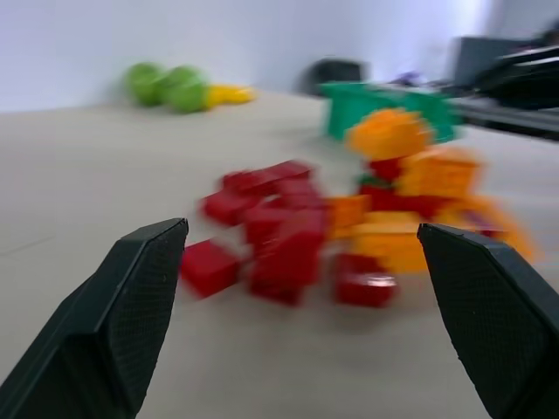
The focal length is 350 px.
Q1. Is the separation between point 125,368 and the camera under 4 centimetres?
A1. No

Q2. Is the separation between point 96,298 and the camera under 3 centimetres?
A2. No

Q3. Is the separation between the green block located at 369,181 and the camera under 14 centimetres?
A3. No

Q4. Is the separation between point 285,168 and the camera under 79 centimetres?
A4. Yes

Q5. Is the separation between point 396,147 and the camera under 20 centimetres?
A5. No

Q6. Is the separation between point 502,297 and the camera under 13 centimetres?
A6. Yes

